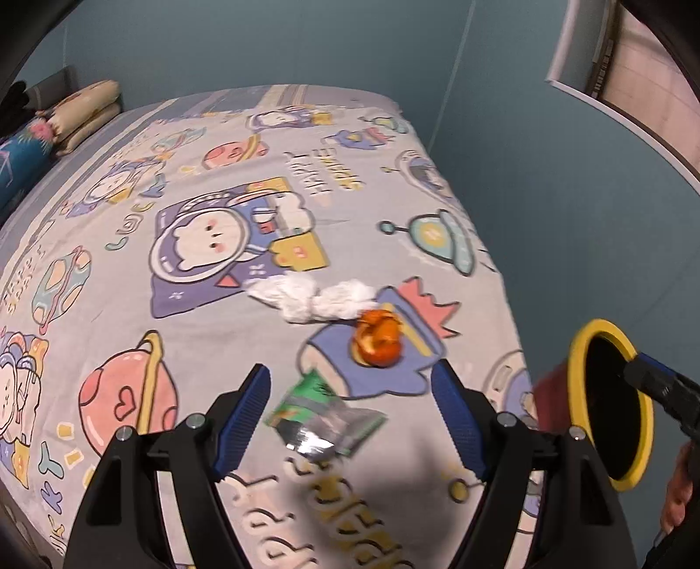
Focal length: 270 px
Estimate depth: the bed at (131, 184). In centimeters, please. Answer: 43.2 cm.
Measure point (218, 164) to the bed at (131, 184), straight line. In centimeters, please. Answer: 23.2 cm.
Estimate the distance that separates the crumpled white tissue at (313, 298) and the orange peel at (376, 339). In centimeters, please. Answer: 8.4 cm.
